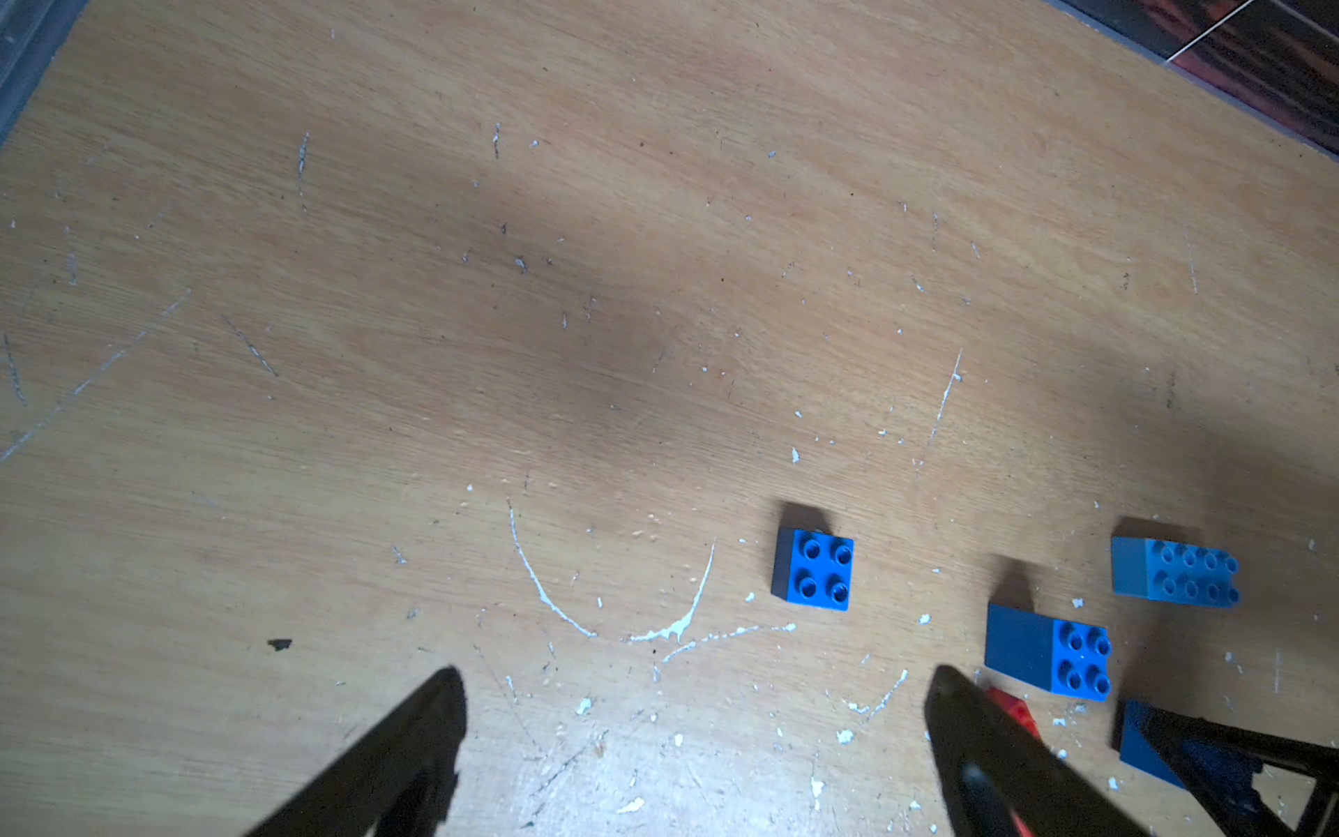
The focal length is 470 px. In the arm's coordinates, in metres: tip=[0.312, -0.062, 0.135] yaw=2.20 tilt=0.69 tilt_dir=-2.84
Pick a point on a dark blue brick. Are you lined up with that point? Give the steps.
Dark blue brick: pixel (811, 570)
Going straight down, the gripper lands at: (613, 588)
Error right in the picture ≈ 0.092 m
Error up in the picture ≈ 0.007 m
Picture right, in the arm's axes = (cos(yaw), sin(yaw)) = (cos(2.20), sin(2.20)) = (-0.589, 0.808)
Picture up, in the arm's axes = (-sin(yaw), cos(yaw)) = (-0.808, -0.589)
Move = error right · picture right + error up · picture up = 0.092 · (-0.589, 0.808) + 0.007 · (-0.808, -0.589) = (-0.060, 0.070) m
Goal = tip + move = (0.312, -0.062) + (-0.060, 0.070) = (0.252, 0.008) m
Distance to move = √((-0.060)² + 0.070²) = 0.092 m
Lined up (within 0.02 m)? 0.092 ≥ 0.02, so no
